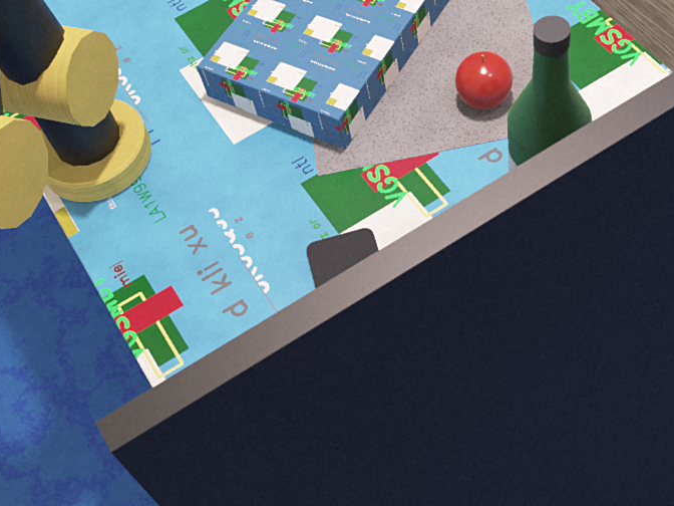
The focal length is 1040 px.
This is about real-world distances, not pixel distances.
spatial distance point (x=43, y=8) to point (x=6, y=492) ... 1.010 metres
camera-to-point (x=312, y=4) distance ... 1.248 metres
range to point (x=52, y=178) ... 1.190 metres
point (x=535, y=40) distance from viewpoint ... 0.846 metres
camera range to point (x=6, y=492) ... 1.767 metres
